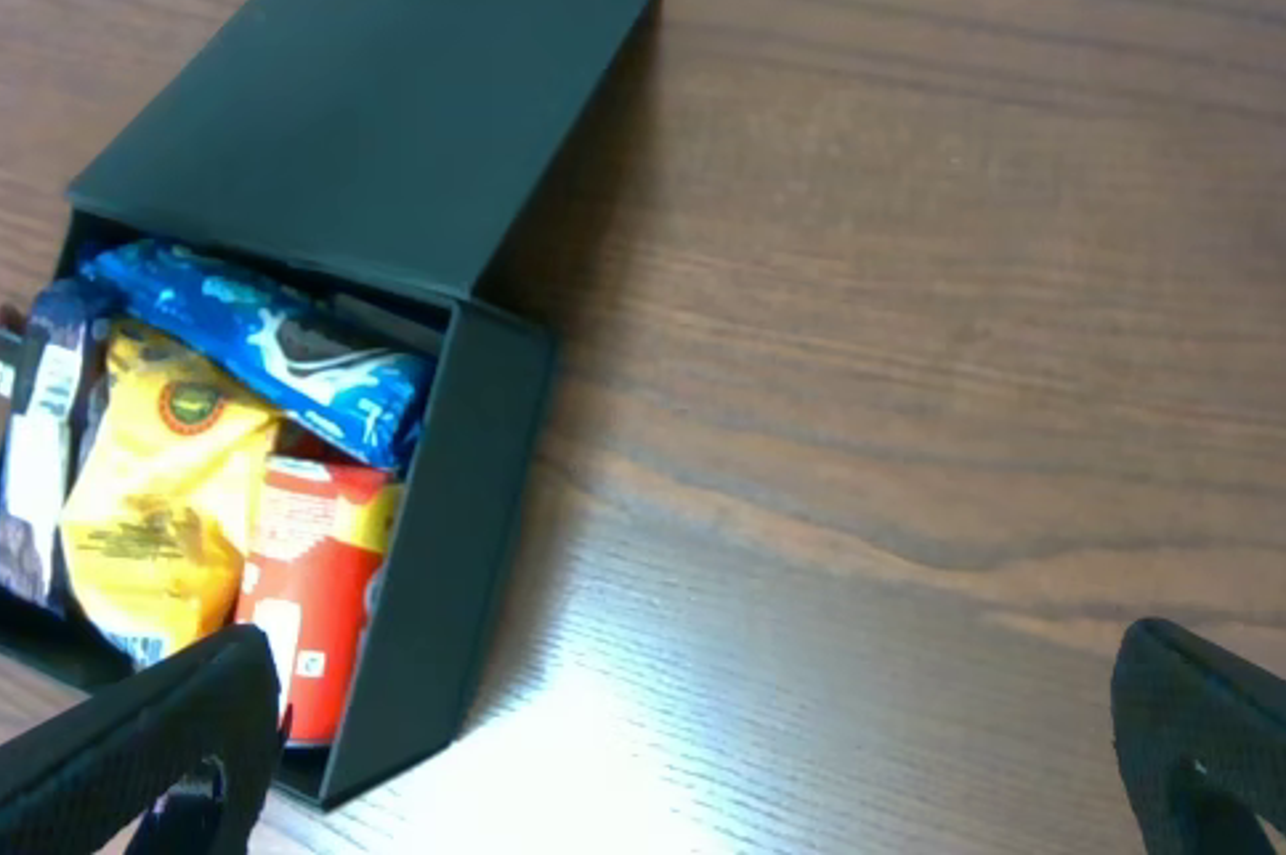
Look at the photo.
Quick check: width of the blue foil snack packet @ (314, 365)?
Answer:
Roughly 4.0cm
what is distance of the blue foil snack packet @ (314, 365) to the camera
Answer:
Roughly 30.8cm
I need the actual distance from the yellow snack packet @ (155, 519) to the blue foil snack packet @ (314, 365), not the on-screen one.
Answer:
Roughly 10.1cm
What's the distance from my viewpoint to the yellow snack packet @ (155, 519)?
Answer:
Roughly 33.7cm
